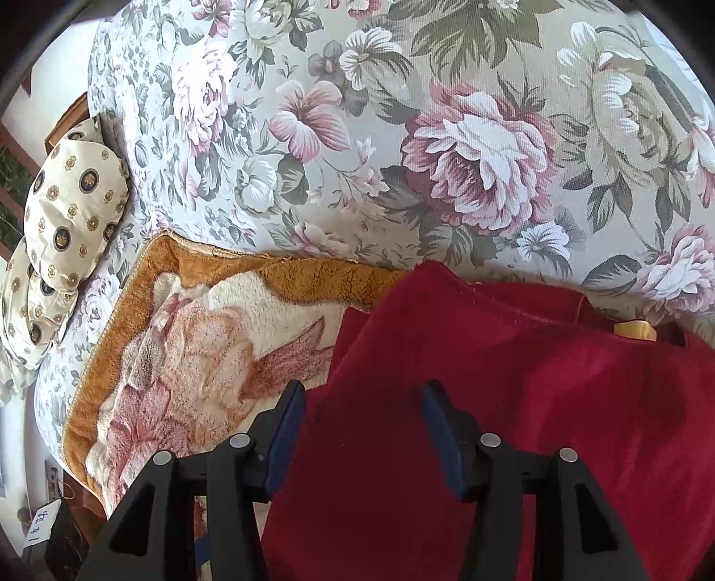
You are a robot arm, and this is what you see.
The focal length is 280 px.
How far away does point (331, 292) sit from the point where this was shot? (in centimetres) About 21.5 cm.
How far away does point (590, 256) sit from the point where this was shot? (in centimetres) About 11.2 cm.
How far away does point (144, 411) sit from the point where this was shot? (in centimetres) About 23.5 cm.
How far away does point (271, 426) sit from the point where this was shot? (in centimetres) About 8.3 cm.
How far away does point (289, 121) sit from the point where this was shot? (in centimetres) About 14.7 cm.
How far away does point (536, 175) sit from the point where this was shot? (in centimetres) About 10.1 cm.
